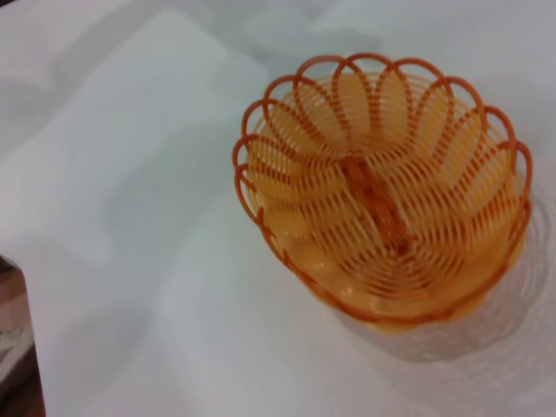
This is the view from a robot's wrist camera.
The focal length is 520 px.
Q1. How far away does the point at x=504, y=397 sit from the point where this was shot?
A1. 24.2 cm.

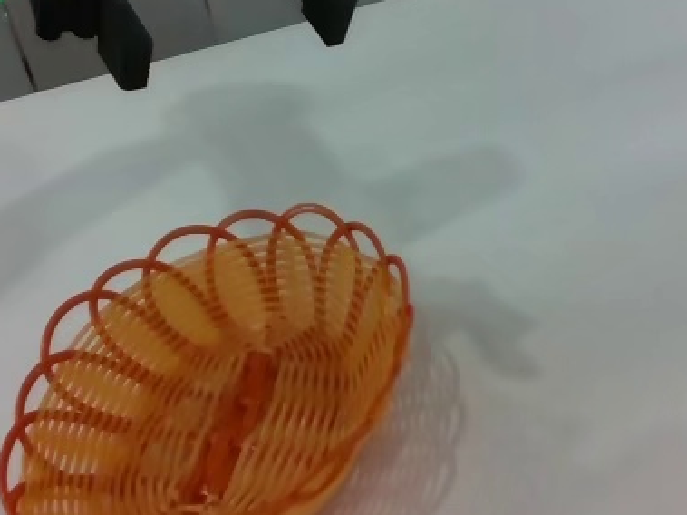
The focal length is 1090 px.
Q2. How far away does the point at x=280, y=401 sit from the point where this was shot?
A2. 42.6 cm.

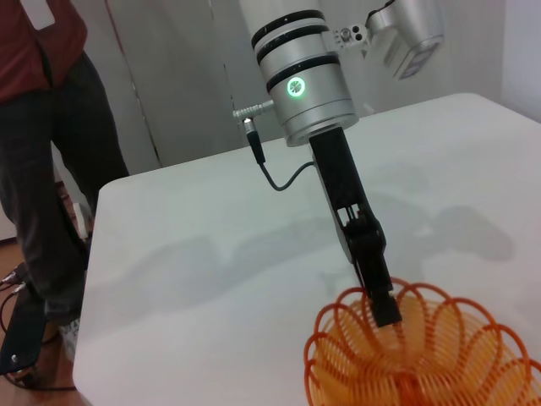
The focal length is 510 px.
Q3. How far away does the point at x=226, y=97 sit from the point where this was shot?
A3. 202.8 cm.

